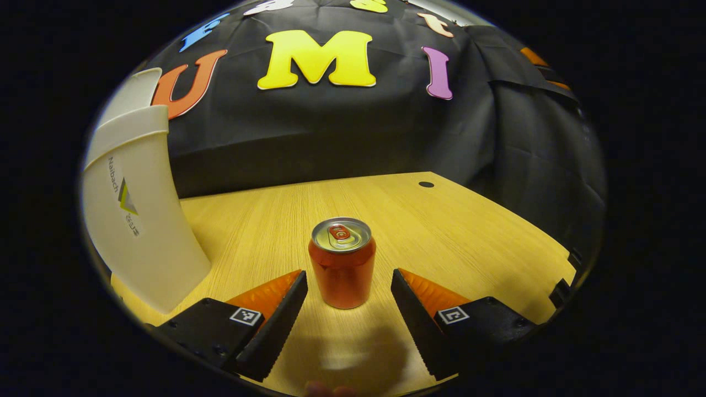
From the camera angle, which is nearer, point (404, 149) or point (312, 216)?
point (312, 216)

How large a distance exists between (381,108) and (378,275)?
0.513m

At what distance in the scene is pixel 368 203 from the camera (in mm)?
425

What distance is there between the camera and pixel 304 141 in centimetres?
46.7

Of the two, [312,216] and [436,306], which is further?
[312,216]

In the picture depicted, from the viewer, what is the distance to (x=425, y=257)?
0.248 m

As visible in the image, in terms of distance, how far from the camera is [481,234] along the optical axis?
289 millimetres

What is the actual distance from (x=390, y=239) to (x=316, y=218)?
0.532 feet

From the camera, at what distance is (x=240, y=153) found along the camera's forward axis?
41.7 cm

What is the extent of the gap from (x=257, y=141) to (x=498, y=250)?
64.7cm

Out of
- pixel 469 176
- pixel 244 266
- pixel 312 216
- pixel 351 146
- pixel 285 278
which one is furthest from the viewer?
pixel 469 176

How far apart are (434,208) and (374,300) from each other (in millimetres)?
296

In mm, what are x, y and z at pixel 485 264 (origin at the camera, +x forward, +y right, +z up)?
(213, 220, -118)

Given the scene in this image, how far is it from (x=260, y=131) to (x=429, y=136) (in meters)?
0.564

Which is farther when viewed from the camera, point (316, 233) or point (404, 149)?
point (404, 149)

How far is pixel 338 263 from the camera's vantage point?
13.1 centimetres

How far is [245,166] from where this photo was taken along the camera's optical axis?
452 mm

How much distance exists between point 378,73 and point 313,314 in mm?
662

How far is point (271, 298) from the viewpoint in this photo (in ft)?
0.294

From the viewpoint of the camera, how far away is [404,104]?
0.479 meters

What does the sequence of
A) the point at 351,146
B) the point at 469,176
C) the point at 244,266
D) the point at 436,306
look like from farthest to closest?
the point at 469,176, the point at 351,146, the point at 244,266, the point at 436,306

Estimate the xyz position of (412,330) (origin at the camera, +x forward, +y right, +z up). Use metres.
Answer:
(0.080, 0.039, -0.094)

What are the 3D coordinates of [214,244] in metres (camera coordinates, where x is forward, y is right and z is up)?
(0.259, -0.271, -0.094)
